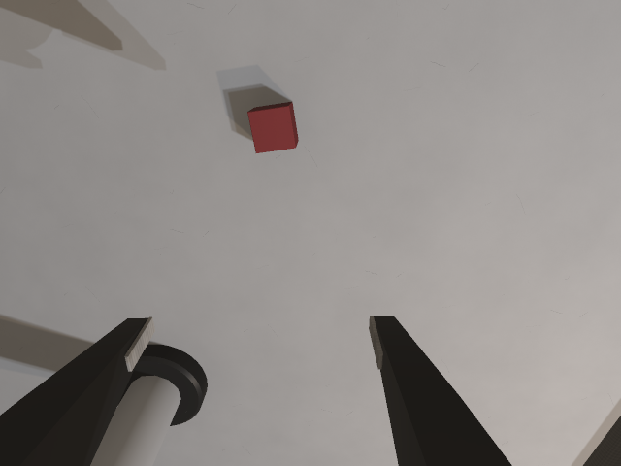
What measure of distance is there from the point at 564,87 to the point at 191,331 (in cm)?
35.8

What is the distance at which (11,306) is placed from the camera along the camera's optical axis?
1.199ft

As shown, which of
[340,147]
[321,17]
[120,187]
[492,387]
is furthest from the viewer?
[492,387]

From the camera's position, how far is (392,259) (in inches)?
12.95

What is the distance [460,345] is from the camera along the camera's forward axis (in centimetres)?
36.1

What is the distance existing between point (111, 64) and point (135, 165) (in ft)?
0.237

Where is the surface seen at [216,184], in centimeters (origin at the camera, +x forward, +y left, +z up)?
(30.9, 7.4, 3.8)

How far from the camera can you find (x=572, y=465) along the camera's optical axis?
16.49 inches

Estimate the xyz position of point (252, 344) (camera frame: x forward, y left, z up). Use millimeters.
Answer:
(371, 55, -105)

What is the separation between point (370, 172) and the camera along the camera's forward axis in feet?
0.983

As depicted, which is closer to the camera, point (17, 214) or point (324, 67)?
point (324, 67)

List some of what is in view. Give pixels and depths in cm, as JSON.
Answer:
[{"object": "cube", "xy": [274, 127], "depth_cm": 26.2}]

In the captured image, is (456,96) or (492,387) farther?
(492,387)

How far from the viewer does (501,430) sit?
0.403 m

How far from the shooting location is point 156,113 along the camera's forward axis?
288 mm

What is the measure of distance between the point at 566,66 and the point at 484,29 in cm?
6.2

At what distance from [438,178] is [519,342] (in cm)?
17.9

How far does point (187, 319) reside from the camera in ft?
1.191
